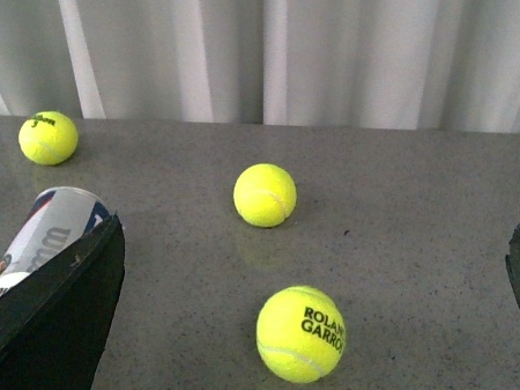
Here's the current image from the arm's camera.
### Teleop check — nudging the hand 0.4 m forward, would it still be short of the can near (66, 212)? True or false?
false

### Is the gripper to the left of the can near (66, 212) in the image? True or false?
false

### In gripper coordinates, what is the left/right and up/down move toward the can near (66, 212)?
0.196 m to the left / 0.206 m down

